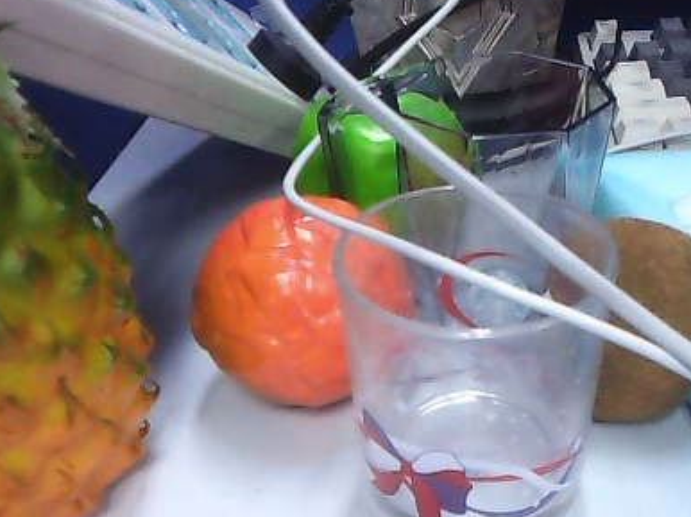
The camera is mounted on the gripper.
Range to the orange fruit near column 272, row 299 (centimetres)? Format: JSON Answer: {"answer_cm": 26.8}
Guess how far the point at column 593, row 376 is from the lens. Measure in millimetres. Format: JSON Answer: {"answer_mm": 220}
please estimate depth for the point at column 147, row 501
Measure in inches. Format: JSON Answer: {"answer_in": 10.9}
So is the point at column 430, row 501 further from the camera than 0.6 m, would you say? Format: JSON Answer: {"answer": false}
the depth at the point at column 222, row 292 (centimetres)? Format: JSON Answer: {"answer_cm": 27.6}
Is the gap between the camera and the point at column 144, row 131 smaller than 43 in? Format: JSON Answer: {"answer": true}
